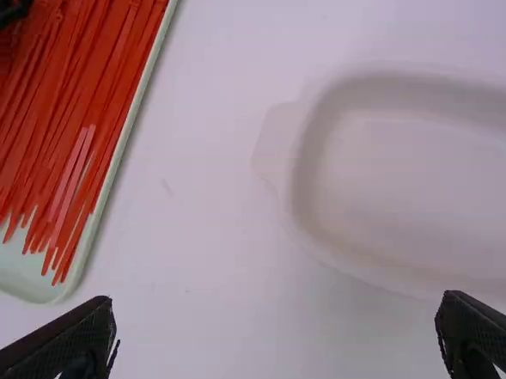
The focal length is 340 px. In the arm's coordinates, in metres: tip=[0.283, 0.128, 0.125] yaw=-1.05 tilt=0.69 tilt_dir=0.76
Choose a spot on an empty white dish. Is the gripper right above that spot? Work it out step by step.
Empty white dish: at (412, 186)
Spot straight below the gripper: (320, 282)
Error right in the image ~ 0.070 m
Error up in the image ~ 0.067 m
Image right, in the arm's axes = (cos(yaw), sin(yaw)) = (cos(-1.05), sin(-1.05)) = (0.498, -0.867)
Image up, in the arm's axes = (-sin(yaw), cos(yaw)) = (0.867, 0.498)
Move = error right * image right + error up * image up = 0.070 * (0.498, -0.867) + 0.067 * (0.867, 0.498) = (0.093, -0.027) m
Target = tip + move = (0.283, 0.128) + (0.093, -0.027) = (0.376, 0.101) m
Length of the move = sqrt(0.093**2 + (-0.027)**2) = 0.097 m
Lined up (within 0.02 m)? 0.097 >= 0.02, so no
